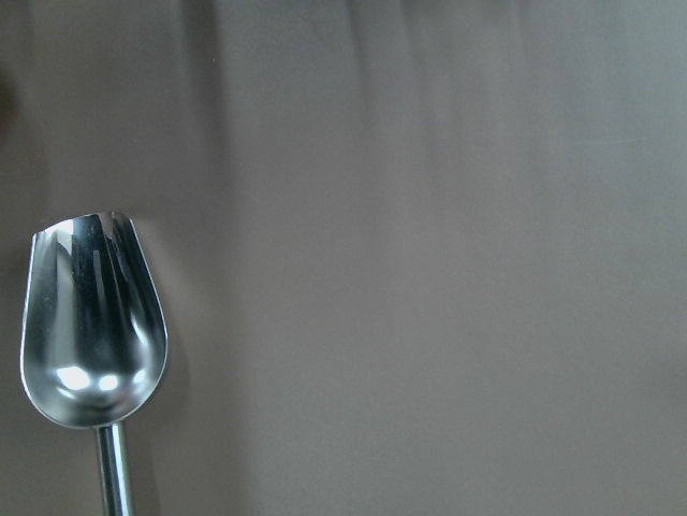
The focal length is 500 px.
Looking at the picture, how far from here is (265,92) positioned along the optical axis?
1.223 feet

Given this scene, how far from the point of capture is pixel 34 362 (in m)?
0.333

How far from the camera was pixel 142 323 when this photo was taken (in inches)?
13.59

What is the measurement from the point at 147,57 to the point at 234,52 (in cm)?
6.5

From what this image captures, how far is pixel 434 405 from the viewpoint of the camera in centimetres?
37.7

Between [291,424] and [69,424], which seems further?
[291,424]

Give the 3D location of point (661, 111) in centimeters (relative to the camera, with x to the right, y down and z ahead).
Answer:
(24.6, -11.2, 38.3)

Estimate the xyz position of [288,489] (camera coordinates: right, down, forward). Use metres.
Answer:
(-0.043, 0.175, 0.373)

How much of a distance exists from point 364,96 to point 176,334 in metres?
0.228

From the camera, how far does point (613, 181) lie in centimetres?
38.2

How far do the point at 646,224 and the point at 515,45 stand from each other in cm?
17.0

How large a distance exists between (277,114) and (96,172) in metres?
0.141

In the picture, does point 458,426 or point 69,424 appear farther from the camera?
point 458,426

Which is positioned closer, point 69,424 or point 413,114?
point 69,424

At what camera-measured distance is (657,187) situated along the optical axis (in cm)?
38.3

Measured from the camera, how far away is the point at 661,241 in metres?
0.383

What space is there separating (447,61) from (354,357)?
235 mm

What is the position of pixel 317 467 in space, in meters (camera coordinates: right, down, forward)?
(-0.021, 0.159, 0.374)

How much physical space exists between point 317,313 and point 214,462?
13.6 cm

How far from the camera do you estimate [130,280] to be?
0.350 meters

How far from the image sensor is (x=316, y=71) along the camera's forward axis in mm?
374
